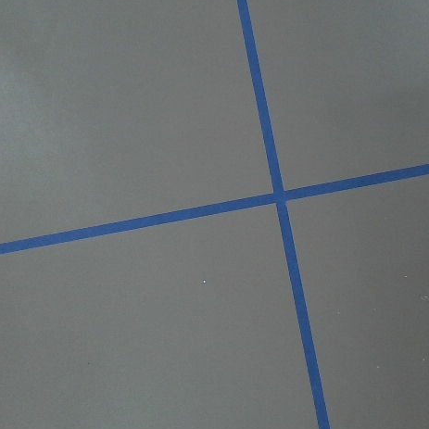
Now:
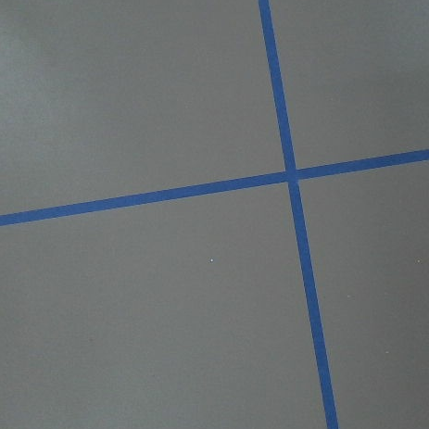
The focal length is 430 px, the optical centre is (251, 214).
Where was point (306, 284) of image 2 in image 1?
[296, 303]
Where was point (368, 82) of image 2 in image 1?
[350, 104]
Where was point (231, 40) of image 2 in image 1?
[217, 68]
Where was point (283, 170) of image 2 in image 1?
[271, 191]
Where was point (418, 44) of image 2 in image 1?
[397, 66]
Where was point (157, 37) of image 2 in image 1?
[145, 67]
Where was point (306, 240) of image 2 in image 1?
[295, 259]
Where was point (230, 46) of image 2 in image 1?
[216, 74]
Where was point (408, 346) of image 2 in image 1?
[398, 361]
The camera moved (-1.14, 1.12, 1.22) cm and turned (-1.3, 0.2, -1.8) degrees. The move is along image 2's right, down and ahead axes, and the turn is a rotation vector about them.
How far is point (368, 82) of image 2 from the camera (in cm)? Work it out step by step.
Same point in image 1: (350, 104)
Lens distortion: small
Corrected for the turn = (350, 104) rotated by (1.3, -0.2, 1.8) degrees = (353, 97)
Parallax in x = 353 - 368 = -15 px
Pixels from centre = 353 - 251 = 102 px
Depth = (focal length * move right - pixels from centre * move ahead) / parallax = (430 * (-1.14) - 102 * 1.22) / (-15) = (-490.2 - 124.44) / (-15) = -614.64 / (-15) = 41.0 cm
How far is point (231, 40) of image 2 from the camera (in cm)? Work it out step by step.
Same point in image 1: (217, 68)
Lens distortion: small
Corrected for the turn = (217, 68) rotated by (1.3, -0.2, 1.8) degrees = (220, 56)
Parallax in y = 56 - 40 = 16 px
Pixels from centre = 56 - 214 = -158 px
Depth = (focal length * move down - pixels from centre * move ahead) / parallax = (430 * 1.12 - (-158) * 1.22) / 16 = (481.6 - (-192.76)) / 16 = 674.36 / 16 = 42.1 cm
